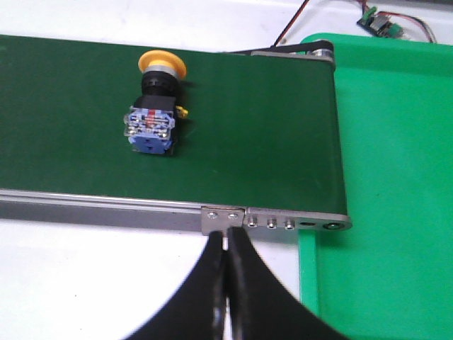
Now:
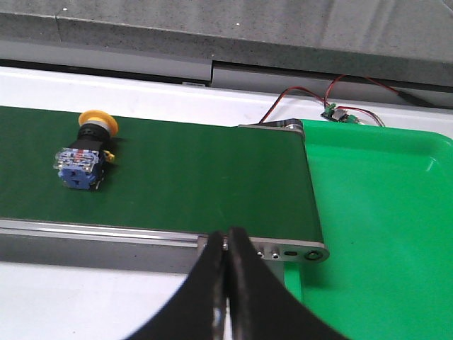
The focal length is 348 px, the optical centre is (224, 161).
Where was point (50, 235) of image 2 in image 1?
[35, 202]
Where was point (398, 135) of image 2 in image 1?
[451, 57]
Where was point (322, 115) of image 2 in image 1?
[358, 23]
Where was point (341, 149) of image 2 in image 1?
[377, 73]
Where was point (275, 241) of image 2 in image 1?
[292, 214]
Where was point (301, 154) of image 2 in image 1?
[329, 95]
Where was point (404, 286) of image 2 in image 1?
[429, 245]
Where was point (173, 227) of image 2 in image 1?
[173, 195]
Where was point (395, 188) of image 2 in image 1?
[435, 125]
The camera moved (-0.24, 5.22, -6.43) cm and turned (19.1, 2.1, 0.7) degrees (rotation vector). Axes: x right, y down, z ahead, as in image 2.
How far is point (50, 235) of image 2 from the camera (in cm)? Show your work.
Match in image 1: (35, 202)
Lens distortion: small
Corrected for the turn = (35, 202) rotated by (-19.1, -2.1, -0.7) degrees = (-2, 335)
Parallax in y = 335 - 235 = 100 px
Pixels from centre = 335 - 161 = 174 px
Depth = (focal length * move down - pixels from centre * move ahead) / parallax = (348 * 5.22 - 174 * (-6.43)) / 100 = (1816.56 - (-1118.82)) / 100 = 2935.38 / 100 = 29.4 cm
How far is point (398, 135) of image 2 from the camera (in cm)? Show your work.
Match in image 1: (451, 57)
Lens distortion: small
Corrected for the turn = (451, 57) rotated by (-19.1, -2.1, -0.7) degrees = (424, 174)
Parallax in y = 174 - 135 = 39 px
Pixels from centre = 174 - 161 = 13 px
Depth = (focal length * move down - pixels from centre * move ahead) / parallax = (348 * 5.22 - 13 * (-6.43)) / 39 = (1816.56 - (-83.59)) / 39 = 1900.15 / 39 = 48.7 cm
